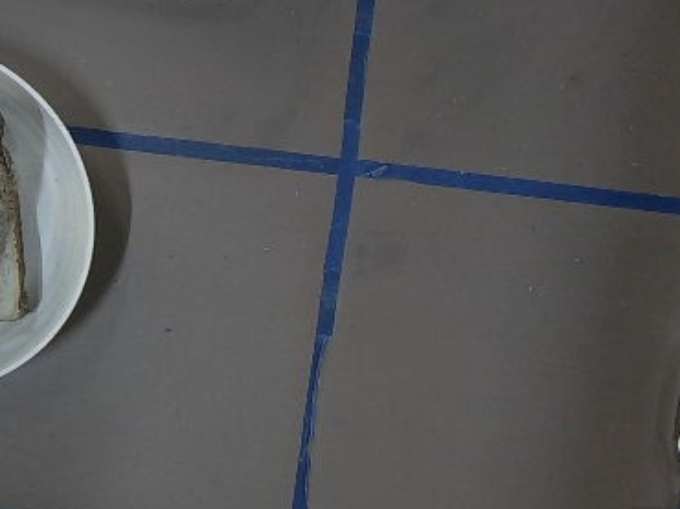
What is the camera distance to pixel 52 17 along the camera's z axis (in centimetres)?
47.2

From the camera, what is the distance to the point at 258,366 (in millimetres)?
512

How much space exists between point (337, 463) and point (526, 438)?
0.380 feet

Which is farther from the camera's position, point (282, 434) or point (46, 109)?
point (282, 434)

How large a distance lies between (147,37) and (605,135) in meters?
0.269

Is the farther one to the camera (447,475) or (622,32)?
(447,475)

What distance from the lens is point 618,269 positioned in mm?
514

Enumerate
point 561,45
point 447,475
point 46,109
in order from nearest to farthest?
point 46,109 → point 561,45 → point 447,475

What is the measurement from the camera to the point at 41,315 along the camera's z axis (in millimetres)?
488

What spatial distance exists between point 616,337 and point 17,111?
0.373 m

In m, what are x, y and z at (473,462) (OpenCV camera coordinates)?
(0.081, 0.126, 0.530)

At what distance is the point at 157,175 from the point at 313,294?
115 mm

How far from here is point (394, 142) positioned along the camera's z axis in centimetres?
49.5

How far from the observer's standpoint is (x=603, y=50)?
49.2 cm

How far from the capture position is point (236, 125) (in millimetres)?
488

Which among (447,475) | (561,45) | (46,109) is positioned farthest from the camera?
(447,475)

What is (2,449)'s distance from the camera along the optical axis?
513 mm

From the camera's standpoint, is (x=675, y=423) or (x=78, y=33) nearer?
(x=78, y=33)

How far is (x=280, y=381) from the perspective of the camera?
1.688ft

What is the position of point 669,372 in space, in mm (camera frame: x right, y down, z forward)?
(198, 70, 527)

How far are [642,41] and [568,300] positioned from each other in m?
0.155

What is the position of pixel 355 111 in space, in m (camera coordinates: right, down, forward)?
(0.009, -0.083, 0.490)

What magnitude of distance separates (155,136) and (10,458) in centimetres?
21.5
